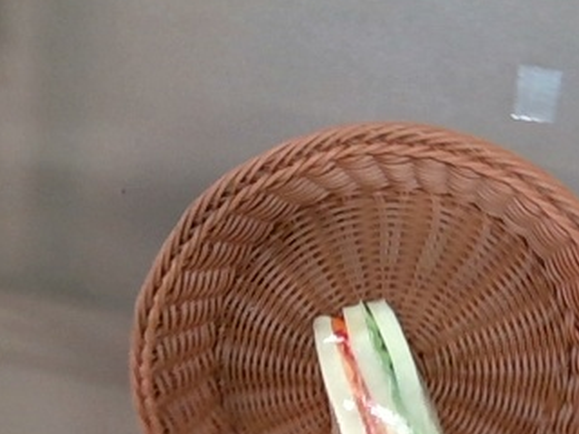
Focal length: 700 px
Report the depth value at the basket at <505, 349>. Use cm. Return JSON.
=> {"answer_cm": 40.9}
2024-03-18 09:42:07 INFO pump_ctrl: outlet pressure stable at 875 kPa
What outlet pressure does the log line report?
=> 875 kPa
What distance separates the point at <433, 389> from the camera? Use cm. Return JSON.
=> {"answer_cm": 41.9}
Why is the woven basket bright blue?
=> It isn't blue; it's brown.
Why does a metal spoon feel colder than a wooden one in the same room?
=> Metal conducts heat away from your hand faster than wood does.
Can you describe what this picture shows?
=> A plastic-wrapped item with pale, red and green layers, which looks like a sandwich, lies in a round brown woven basket on a greyish surface.
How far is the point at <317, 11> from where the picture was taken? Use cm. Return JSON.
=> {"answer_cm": 41.8}
